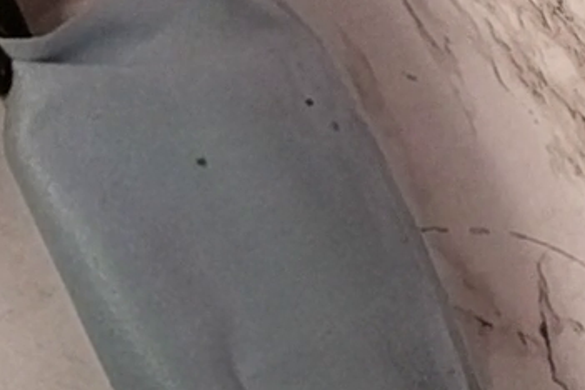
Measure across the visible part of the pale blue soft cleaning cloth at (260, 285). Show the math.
Real span ≈ 6.2 cm
Edges: (102, 360), (408, 216)
Span in the image = √((408 − 102)² + (360 − 216)²) = 338 px
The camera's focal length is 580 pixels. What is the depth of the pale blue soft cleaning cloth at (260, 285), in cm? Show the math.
Distance = focal length × real span ÷ span in the image = 580 × 6.2 ÷ 338 = 10.6 cm
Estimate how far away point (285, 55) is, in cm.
10.4
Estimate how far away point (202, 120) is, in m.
0.100
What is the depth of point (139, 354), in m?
0.094
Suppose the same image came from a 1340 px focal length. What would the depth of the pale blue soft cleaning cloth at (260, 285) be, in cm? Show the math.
Distance = focal length × real span ÷ span in the image = 1340 × 6.2 ÷ 338 = 24.6 cm
